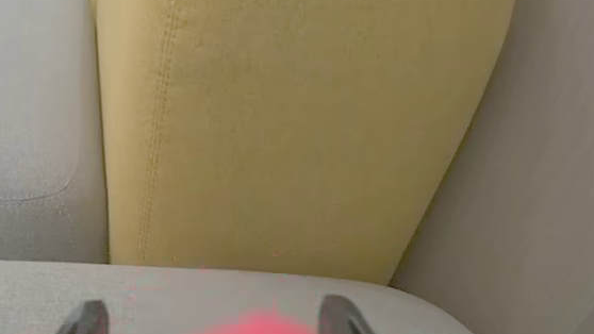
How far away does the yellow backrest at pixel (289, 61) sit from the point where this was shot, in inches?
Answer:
Approx. 16.6 inches
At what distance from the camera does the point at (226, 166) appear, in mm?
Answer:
Approx. 449 millimetres
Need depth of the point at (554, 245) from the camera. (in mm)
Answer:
Approx. 447 millimetres
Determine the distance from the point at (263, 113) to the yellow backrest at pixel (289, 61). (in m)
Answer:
Approx. 0.043 metres
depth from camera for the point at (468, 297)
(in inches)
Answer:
Approx. 20.2 inches
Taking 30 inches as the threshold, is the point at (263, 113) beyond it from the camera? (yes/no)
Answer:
No
